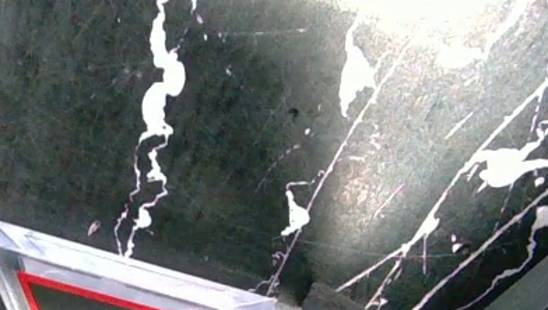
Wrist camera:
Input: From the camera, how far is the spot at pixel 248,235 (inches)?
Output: 5.6 in
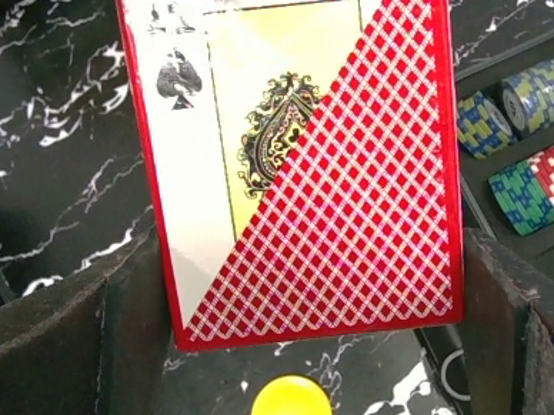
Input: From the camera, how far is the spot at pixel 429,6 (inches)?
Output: 4.5 in
